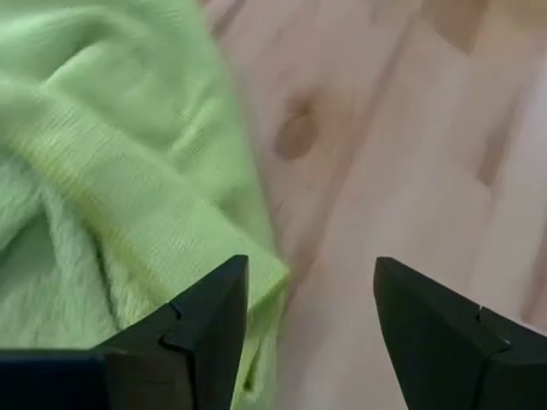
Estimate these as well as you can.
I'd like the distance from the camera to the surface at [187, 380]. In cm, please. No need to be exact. 5 centimeters from the camera.
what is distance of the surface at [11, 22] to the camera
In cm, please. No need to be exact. 15 centimeters or so.
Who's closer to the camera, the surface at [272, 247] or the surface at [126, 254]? The surface at [126, 254] is closer.
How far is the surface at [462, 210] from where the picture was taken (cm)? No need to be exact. 20 centimeters, roughly.
